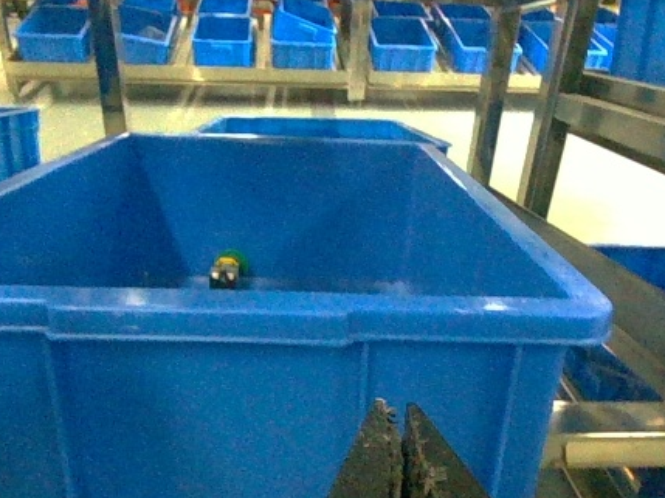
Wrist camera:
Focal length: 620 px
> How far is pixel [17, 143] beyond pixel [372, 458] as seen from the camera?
Approximately 92.6 cm
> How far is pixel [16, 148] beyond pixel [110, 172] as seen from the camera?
Approximately 37.2 cm
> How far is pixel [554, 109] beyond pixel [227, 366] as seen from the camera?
Approximately 78.5 cm
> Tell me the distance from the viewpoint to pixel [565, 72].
Approximately 102.4 cm
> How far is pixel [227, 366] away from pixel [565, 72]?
Approximately 93.5 cm
